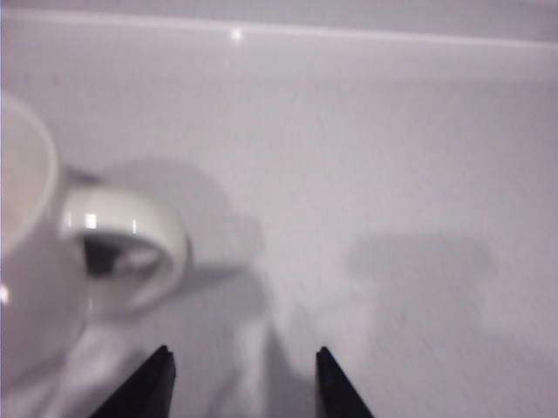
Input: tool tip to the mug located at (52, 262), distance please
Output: ~0.065 meters
